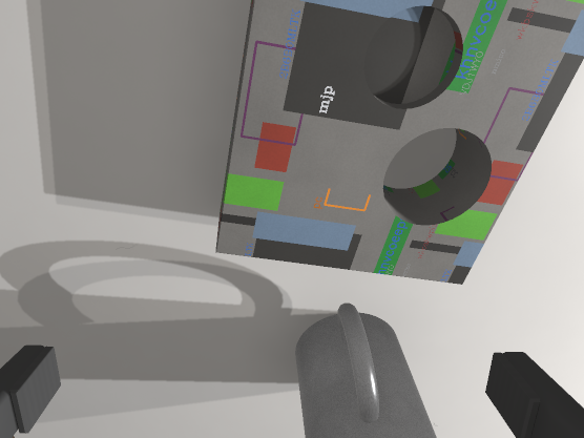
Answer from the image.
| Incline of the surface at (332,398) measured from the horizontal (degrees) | 90 |
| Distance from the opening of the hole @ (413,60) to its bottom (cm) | 0.7 |
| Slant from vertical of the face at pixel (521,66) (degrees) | 90 |
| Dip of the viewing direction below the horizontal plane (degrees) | 59 |
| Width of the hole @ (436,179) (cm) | 4.6 |
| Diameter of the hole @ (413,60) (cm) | 3.7 |
